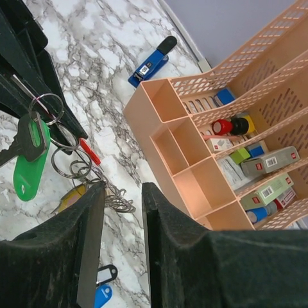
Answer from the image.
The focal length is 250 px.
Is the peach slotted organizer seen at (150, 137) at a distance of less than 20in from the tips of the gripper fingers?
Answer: Yes
